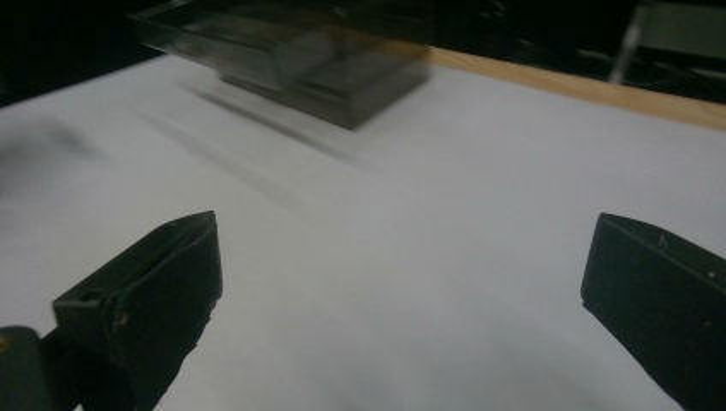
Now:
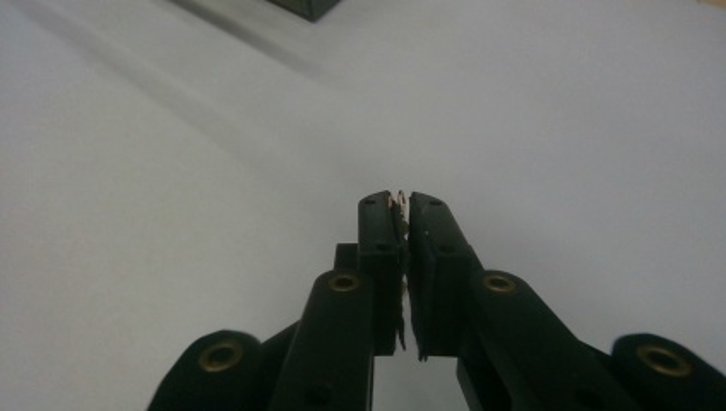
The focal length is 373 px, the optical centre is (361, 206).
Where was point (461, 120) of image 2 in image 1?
[463, 190]
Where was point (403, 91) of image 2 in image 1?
[419, 172]
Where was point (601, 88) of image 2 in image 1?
[575, 169]
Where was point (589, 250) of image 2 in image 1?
[571, 278]
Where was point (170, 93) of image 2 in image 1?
[248, 173]
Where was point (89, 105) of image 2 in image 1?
[190, 180]
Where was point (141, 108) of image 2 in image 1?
[226, 182]
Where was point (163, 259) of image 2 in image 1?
[229, 276]
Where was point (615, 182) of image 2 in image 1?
[590, 231]
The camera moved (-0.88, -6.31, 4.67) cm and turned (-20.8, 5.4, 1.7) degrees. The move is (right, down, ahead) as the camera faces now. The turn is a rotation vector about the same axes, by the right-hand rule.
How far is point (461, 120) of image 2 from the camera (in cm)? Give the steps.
In image 1: (463, 190)
Lens distortion: small
Without the rotation = (463, 190) rotated by (20.8, -5.4, -1.7) degrees = (430, 45)
Parallax in y = 45 - 120 = -75 px
Pixels from centre = 45 - 206 = -161 px
Depth = (focal length · move down - pixels from centre · move ahead) / parallax = (373 · (-6.31) - (-161) · 4.67) / (-75) = (-2353.63 - (-751.87)) / (-75) = -1601.76 / (-75) = 21.4 cm
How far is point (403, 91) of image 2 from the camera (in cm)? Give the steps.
In image 1: (419, 172)
Lens distortion: small
Without the rotation = (419, 172) rotated by (20.8, -5.4, -1.7) degrees = (384, 24)
Parallax in y = 24 - 91 = -67 px
Pixels from centre = 24 - 206 = -182 px
Depth = (focal length · move down - pixels from centre · move ahead) / parallax = (373 · (-6.31) - (-182) · 4.67) / (-67) = (-2353.63 - (-849.94)) / (-67) = -1503.69 / (-67) = 22.4 cm
